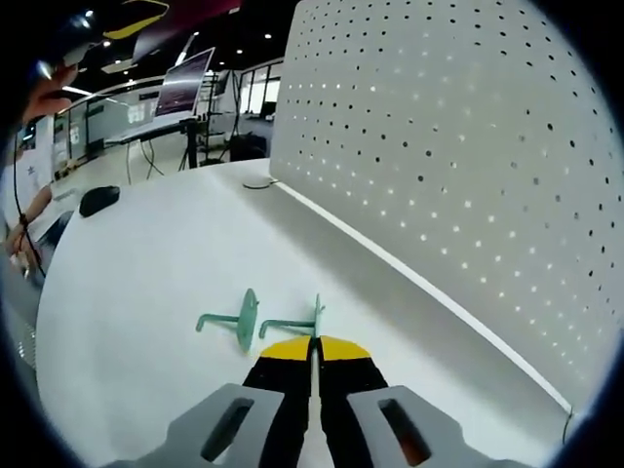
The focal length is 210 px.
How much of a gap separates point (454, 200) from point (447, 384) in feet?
0.512

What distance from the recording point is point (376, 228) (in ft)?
0.743

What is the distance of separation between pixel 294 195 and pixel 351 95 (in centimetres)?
18.3

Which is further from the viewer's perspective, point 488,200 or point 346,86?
point 346,86

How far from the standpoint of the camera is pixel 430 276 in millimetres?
188

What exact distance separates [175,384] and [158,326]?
0.050m

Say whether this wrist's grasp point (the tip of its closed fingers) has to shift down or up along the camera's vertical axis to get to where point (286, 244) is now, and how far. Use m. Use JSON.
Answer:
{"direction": "up", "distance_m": 0.052}

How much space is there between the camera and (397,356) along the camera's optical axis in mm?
130

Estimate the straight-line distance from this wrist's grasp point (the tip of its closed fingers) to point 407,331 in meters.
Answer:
0.073

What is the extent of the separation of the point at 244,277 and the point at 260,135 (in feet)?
8.170

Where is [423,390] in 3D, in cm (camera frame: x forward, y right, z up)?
(10.5, 7.9, -10.8)

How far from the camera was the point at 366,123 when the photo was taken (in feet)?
0.632

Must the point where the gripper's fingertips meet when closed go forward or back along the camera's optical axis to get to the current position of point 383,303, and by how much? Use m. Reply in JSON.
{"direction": "forward", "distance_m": 0.046}

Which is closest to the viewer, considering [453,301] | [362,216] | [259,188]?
[453,301]

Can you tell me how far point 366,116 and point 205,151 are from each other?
4.008 meters

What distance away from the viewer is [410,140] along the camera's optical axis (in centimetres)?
16.4

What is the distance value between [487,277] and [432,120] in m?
0.152

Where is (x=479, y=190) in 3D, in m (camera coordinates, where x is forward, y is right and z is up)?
(0.129, 0.138, 0.043)

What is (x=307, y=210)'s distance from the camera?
0.972 ft

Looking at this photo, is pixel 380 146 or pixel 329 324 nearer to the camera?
pixel 329 324

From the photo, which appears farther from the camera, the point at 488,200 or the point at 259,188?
the point at 259,188

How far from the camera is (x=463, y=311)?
16.6 cm

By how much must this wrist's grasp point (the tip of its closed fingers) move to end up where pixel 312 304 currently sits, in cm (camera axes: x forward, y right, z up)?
(3.6, -1.4, 0.4)

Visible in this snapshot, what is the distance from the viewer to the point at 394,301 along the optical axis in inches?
6.98

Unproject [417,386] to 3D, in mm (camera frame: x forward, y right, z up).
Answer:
(108, 74, -105)

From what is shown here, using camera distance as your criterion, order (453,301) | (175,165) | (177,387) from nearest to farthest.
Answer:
(177,387) < (453,301) < (175,165)

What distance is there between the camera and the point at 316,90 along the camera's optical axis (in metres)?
0.224
